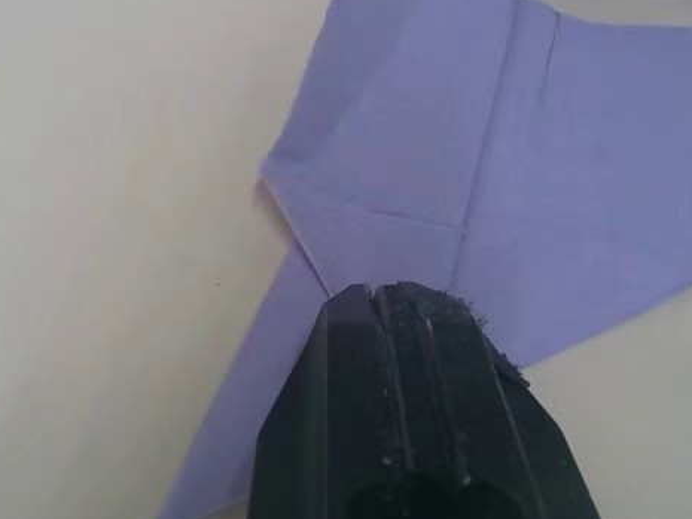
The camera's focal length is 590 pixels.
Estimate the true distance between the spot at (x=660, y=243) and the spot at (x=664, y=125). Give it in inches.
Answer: 1.3 inches
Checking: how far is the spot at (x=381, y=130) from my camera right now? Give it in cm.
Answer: 11.7 centimetres
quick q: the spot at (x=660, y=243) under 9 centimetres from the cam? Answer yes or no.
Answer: no
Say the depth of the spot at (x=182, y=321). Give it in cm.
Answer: 11.2 centimetres
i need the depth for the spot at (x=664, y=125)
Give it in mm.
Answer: 136 millimetres
